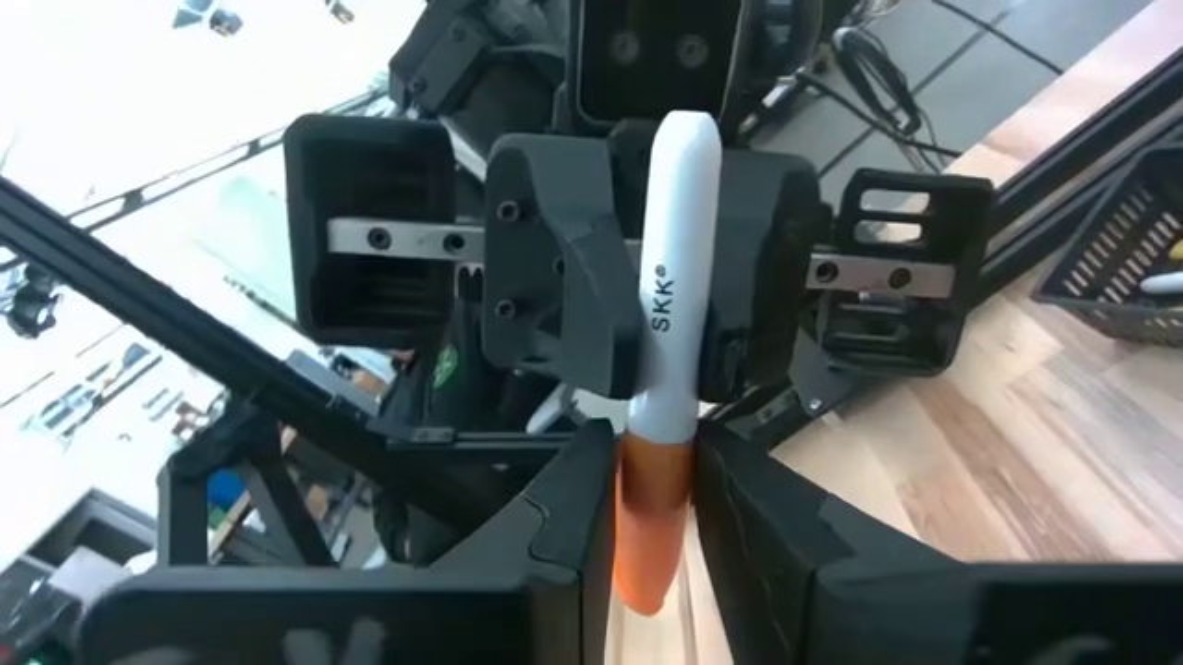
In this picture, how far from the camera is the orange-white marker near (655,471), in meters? 0.097
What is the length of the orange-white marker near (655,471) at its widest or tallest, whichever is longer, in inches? 3.3
